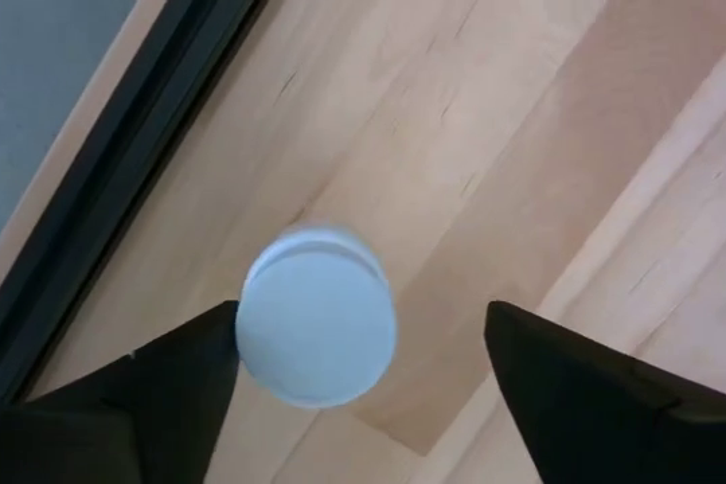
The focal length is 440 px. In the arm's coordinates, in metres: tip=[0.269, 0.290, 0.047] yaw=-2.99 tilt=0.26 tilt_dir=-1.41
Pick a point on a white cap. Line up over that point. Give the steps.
White cap: at (316, 313)
Spot straight below the gripper: (368, 321)
Offset right in the picture ≈ -0.012 m
Offset up in the picture ≈ 0.006 m
Picture right, in the arm's axes = (cos(yaw), sin(yaw)) = (cos(-2.99), sin(-2.99)) = (-0.989, -0.151)
Picture up, in the arm's axes = (-sin(yaw), cos(yaw)) = (0.151, -0.989)
Move = offset right * picture right + offset up * picture up = -0.012 * (-0.989, -0.151) + 0.006 * (0.151, -0.989) = (0.013, -0.004) m
Target = tip + move = (0.269, 0.290) + (0.013, -0.004) = (0.282, 0.286) m
Length of the move = sqrt(0.013^2 + (-0.004)^2) = 0.014 m
Lined up before moving (within 0.02 m)? 0.014 < 0.02, so yes
